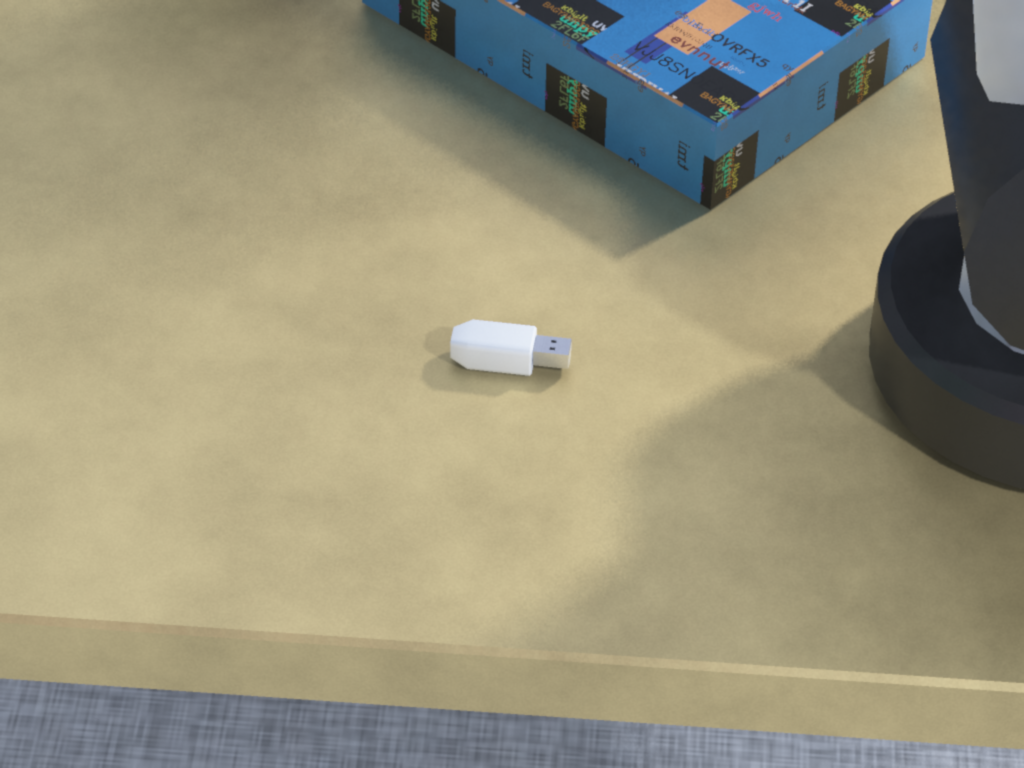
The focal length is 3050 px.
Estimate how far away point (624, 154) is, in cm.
108.5
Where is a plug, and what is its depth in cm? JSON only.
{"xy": [507, 348], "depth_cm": 99.7}
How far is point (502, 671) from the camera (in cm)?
92.3
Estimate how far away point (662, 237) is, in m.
1.057
